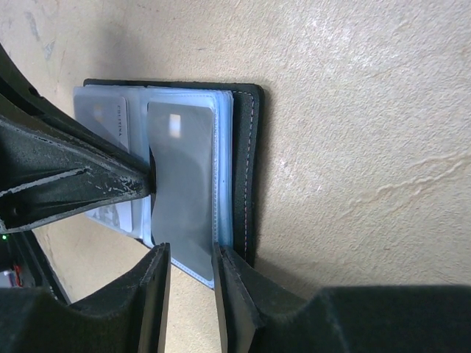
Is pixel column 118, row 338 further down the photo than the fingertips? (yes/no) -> yes
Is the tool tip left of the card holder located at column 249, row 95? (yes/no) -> yes
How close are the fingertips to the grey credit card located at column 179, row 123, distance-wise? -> 6.4 cm
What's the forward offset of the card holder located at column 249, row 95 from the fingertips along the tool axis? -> 3.2 cm
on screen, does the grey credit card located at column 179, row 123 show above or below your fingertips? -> above
